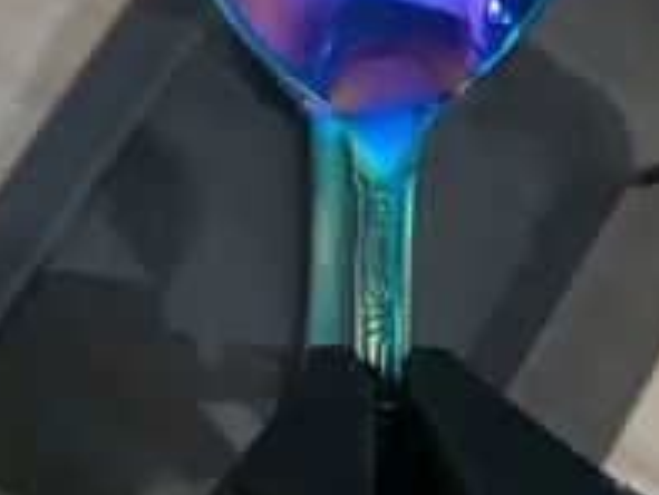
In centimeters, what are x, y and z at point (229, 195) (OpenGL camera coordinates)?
(-2.6, 1.4, -28.2)

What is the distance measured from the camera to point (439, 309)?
0.29 meters

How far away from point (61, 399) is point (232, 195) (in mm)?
67

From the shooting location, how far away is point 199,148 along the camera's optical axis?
0.28m

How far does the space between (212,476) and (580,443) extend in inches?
3.90

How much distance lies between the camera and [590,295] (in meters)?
0.30

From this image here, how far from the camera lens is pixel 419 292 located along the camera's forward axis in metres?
0.29

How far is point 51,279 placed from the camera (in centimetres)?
27.1

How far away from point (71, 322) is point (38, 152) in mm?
44

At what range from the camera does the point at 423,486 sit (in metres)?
0.09

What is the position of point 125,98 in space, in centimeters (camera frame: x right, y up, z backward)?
(-5.3, 3.8, -27.8)

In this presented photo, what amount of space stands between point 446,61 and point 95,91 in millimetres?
184

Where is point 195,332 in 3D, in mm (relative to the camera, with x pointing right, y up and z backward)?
(-34, -22, -278)

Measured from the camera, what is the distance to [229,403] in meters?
0.28

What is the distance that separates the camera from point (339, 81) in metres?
0.11

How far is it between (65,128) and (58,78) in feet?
0.04

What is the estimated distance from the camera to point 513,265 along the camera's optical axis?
0.971 ft
